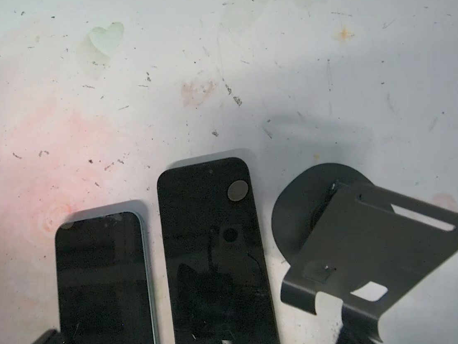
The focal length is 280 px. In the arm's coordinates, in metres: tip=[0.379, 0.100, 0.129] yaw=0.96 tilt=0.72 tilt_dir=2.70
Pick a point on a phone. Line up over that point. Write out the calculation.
Phone: pixel (218, 279)
Going straight down, the gripper lands at: (215, 296)
Gap right in the picture: about 0.002 m
Gap up in the picture: about 0.011 m
Picture right, in the arm's axes = (cos(yaw), sin(yaw)) = (cos(0.96), sin(0.96)) = (0.574, 0.819)
Picture up, in the arm's axes = (-sin(yaw), cos(yaw)) = (-0.819, 0.574)
Move = gap right * picture right + gap up * picture up = 0.002 * (0.574, 0.819) + 0.011 * (-0.819, 0.574) = (-0.008, 0.008) m
Goal = tip + move = (0.379, 0.100) + (-0.008, 0.008) = (0.371, 0.108) m
Length of the move = sqrt((-0.008)^2 + 0.008^2) = 0.011 m
Lined up already (within 0.02 m)? 0.011 < 0.02, so yes
